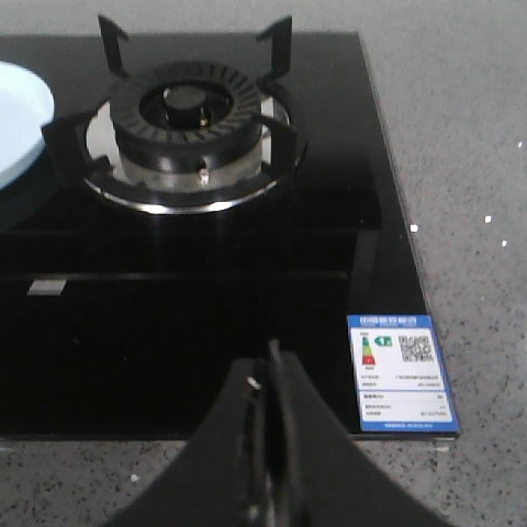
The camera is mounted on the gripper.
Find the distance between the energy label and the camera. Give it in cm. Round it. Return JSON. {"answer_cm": 28}
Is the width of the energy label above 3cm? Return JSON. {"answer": true}
